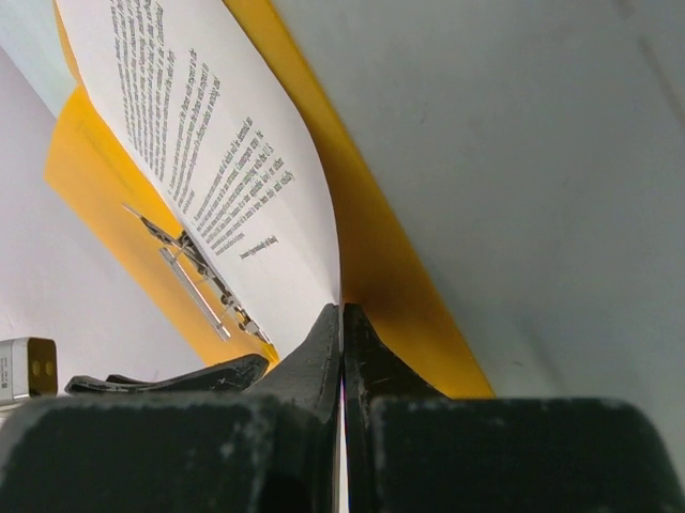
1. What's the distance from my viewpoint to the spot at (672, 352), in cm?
About 6.2 cm.
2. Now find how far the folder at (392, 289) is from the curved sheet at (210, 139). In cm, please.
About 7.9 cm.
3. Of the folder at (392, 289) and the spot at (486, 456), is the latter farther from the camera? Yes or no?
No.
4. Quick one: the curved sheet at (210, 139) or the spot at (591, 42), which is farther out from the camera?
The curved sheet at (210, 139).
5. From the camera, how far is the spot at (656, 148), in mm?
About 48 mm.
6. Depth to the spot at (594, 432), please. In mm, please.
About 32 mm.
